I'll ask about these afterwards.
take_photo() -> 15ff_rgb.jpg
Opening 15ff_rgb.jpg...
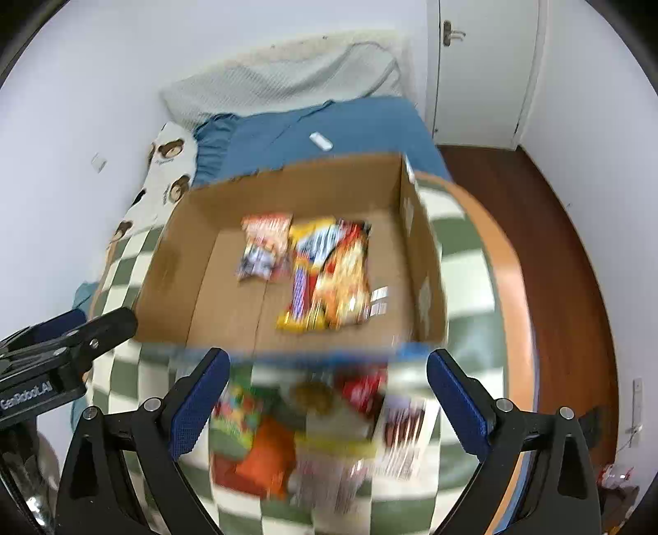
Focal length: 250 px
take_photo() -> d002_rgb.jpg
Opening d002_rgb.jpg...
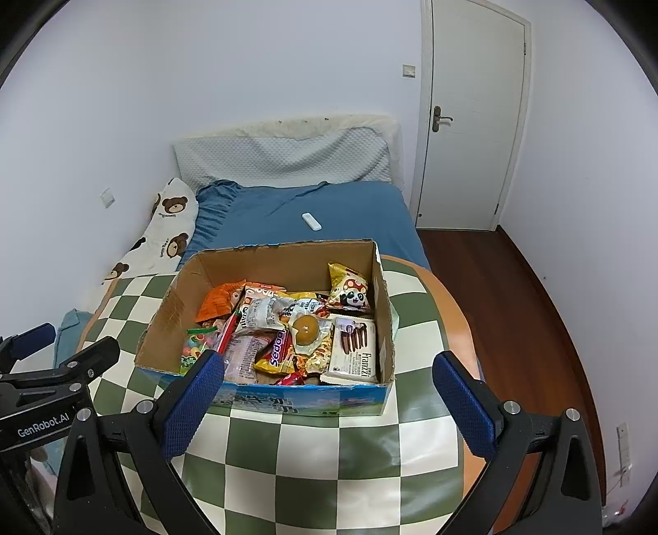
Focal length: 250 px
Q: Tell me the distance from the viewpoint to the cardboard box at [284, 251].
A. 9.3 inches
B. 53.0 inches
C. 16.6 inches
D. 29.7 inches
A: C
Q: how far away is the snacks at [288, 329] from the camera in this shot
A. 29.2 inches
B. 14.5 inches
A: B
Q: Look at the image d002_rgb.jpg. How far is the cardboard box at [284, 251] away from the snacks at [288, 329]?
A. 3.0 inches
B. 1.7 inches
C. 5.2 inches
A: C
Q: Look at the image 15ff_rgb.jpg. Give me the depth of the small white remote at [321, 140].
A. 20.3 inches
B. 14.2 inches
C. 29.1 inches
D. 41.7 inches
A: D
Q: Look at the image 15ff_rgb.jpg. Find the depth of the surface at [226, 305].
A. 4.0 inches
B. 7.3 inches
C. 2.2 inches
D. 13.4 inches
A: D
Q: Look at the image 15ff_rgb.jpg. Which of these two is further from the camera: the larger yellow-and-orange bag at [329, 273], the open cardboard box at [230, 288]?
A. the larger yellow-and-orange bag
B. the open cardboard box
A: B
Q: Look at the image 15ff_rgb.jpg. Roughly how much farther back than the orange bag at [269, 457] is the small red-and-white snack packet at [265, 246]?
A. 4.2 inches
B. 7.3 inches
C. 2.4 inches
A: A
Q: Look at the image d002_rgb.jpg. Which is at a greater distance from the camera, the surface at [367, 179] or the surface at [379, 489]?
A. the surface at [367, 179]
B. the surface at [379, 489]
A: A
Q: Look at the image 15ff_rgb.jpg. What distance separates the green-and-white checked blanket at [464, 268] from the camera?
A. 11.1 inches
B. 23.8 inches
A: A
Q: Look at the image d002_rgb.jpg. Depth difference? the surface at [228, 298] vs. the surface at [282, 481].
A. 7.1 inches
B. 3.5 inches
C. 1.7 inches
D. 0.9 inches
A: A
